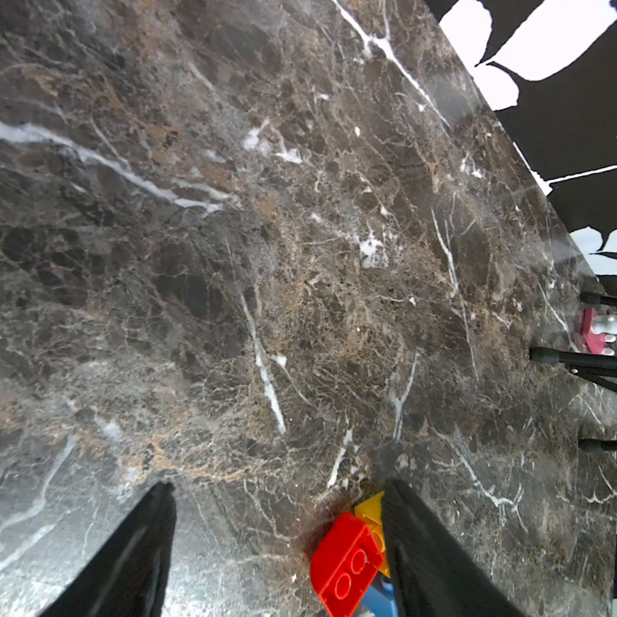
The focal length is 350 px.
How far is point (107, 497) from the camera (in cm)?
15.8
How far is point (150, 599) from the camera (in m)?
0.08
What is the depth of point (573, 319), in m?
0.51
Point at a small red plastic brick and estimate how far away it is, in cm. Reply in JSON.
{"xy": [345, 562], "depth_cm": 21.2}
